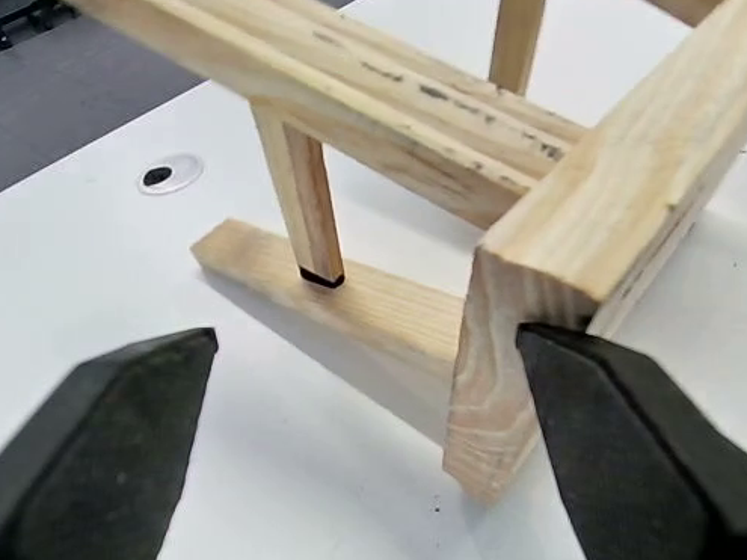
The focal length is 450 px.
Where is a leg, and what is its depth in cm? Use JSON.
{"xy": [295, 154], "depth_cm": 19.0}
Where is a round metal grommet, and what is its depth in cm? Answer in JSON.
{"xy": [171, 174], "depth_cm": 39.9}
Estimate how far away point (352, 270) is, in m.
0.275
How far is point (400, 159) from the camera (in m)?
0.130
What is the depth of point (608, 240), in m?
0.086
